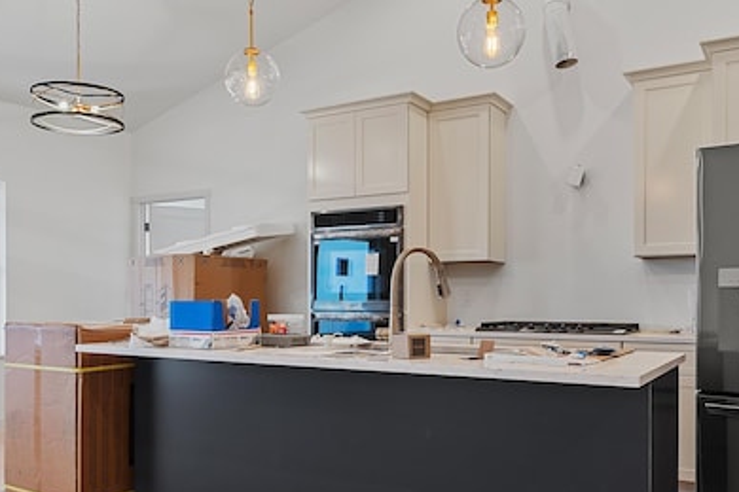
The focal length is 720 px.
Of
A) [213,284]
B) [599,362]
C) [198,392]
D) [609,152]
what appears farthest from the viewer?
[213,284]

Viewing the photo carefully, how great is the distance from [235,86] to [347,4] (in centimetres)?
289

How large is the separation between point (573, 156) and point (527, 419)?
2982mm

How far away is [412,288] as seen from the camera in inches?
199

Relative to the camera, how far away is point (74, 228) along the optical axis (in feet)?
21.6

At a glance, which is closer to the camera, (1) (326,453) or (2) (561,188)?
(1) (326,453)

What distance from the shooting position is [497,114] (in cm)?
506

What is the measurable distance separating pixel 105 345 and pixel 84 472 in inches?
23.4

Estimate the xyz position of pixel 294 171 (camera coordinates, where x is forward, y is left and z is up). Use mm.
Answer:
(6118, 633, 626)

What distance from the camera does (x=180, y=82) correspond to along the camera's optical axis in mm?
6447

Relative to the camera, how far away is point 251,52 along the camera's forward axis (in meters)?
3.32

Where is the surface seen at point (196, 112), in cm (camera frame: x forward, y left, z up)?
(673, 161, 123)

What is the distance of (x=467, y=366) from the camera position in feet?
7.65

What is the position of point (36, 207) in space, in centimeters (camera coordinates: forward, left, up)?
(628, 290, 33)

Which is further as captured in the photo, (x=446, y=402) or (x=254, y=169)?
(x=254, y=169)

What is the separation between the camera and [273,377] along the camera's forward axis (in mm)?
2871

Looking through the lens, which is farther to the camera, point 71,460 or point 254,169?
point 254,169

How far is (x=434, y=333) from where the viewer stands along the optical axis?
4633 millimetres

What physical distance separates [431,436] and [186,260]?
3549mm

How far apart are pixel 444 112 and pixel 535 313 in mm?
1547

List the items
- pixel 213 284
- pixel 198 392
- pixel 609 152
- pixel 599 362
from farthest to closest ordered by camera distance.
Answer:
pixel 213 284 > pixel 609 152 > pixel 198 392 > pixel 599 362

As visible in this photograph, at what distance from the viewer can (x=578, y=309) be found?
482 cm

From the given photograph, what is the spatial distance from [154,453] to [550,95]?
349cm
